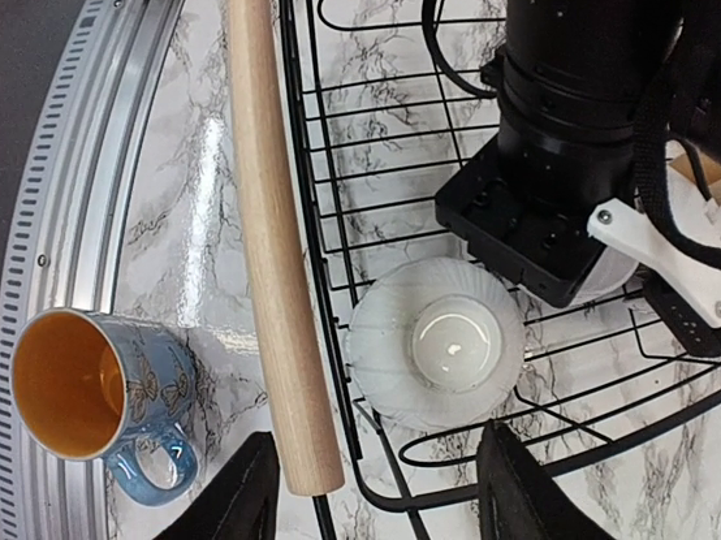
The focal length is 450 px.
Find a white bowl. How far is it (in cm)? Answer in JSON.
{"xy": [435, 337], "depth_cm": 23.9}
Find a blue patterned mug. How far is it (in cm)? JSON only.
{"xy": [102, 383], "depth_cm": 27.9}
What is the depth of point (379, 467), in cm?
29.6
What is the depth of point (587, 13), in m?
0.100
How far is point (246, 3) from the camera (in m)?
0.156
